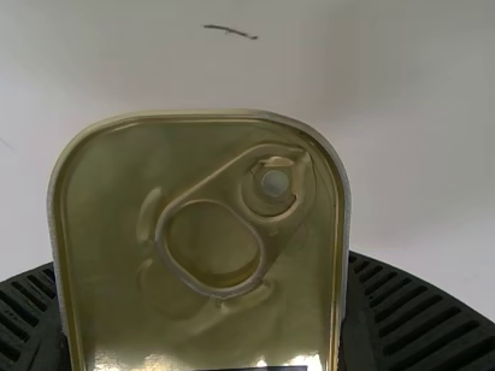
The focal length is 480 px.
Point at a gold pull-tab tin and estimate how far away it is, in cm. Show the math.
Pixel: (213, 330)
Edges: (62, 317), (343, 317)
Apparent size = 343 - 62 = 281 px
Physical size ~ 5.3 cm
Depth = focal length * physical size / apparent size = 480 * 5.3 / 281 = 9.1 cm
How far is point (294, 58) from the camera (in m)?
0.20
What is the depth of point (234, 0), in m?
0.19
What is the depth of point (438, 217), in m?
0.20
